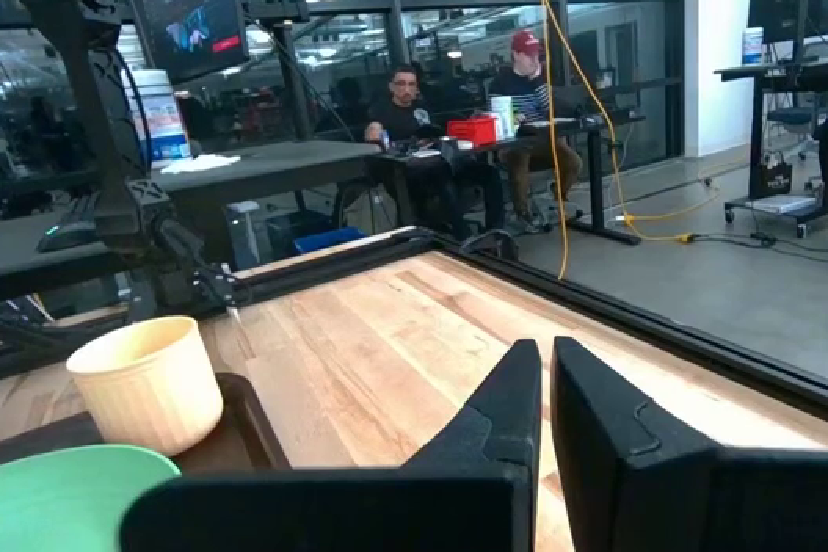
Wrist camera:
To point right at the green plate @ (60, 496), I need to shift 30.7cm left and 21.3cm down.
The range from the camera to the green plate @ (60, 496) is 34.4cm.
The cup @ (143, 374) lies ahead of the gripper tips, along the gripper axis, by 21.7cm.
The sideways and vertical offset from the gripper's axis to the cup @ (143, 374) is 26.3cm left and 14.5cm down.
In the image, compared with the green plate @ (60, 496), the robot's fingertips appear higher.
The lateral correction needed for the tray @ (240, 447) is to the left.
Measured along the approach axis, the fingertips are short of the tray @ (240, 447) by 22.9cm.
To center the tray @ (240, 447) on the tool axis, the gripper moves 21.1cm left and 22.0cm down.
